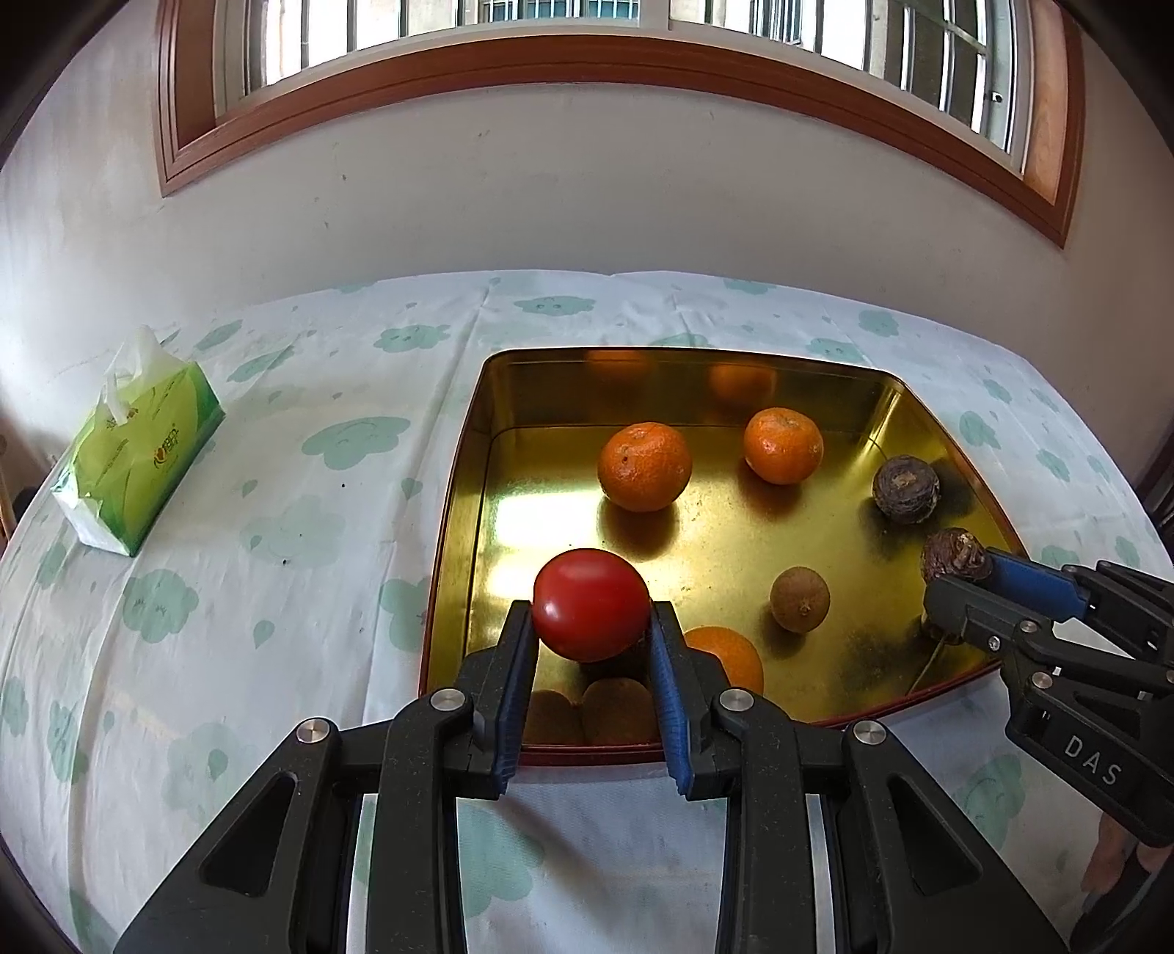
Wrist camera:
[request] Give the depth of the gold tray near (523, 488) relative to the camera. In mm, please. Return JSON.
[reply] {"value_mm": 214}
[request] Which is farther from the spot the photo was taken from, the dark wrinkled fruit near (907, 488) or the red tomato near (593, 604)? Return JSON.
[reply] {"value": "dark wrinkled fruit"}
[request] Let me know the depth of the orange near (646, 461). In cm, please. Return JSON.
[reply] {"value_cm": 18.5}
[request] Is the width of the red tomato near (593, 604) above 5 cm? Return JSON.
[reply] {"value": false}
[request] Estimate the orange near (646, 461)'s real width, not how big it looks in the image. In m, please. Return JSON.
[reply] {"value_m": 0.041}
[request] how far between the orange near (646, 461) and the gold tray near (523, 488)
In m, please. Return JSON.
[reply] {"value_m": 0.063}
